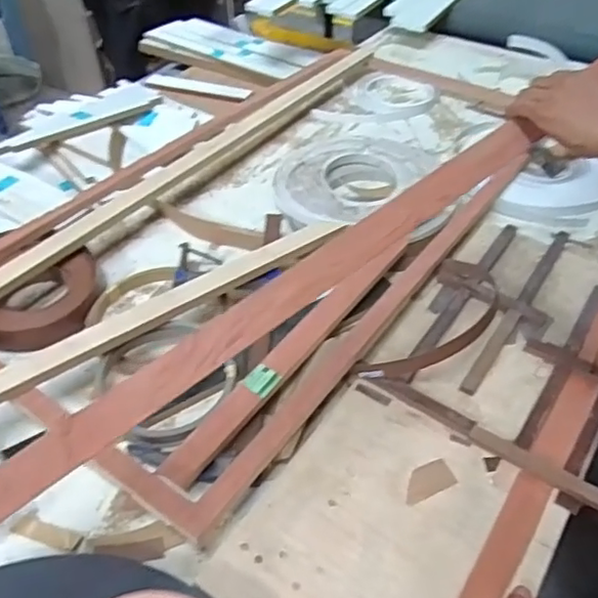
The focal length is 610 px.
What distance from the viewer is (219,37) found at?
1976mm

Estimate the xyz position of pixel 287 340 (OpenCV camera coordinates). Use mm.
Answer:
(-17, 58, 863)

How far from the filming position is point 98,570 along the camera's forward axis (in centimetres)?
65.2

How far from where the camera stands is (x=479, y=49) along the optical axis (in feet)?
5.253

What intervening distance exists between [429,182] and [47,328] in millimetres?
601

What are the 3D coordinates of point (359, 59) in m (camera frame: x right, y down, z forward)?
(0.151, -0.592, 1.518)

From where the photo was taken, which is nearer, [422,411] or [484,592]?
[484,592]

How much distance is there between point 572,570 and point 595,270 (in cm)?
65.6

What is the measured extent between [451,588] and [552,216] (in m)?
0.715

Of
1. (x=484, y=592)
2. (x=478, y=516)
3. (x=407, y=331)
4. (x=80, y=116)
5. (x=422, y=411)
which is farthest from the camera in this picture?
(x=80, y=116)

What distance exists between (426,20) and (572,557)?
4.389ft

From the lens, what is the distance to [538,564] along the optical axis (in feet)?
2.177

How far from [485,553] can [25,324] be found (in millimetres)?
702

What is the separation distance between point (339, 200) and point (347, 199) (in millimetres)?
15

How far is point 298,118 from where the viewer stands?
4.404ft

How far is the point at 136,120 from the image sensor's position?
1632 millimetres

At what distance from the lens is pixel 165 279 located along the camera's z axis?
100.3 centimetres

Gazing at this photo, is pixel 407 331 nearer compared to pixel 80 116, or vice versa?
pixel 407 331

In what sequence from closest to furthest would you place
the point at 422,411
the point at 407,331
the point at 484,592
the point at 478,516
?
1. the point at 484,592
2. the point at 478,516
3. the point at 422,411
4. the point at 407,331

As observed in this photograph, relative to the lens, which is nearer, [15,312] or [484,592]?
[484,592]

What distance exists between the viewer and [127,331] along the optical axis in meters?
0.855

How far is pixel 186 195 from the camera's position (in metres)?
1.186

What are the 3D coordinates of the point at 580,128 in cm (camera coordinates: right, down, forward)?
(28.2, -17.1, 61.6)
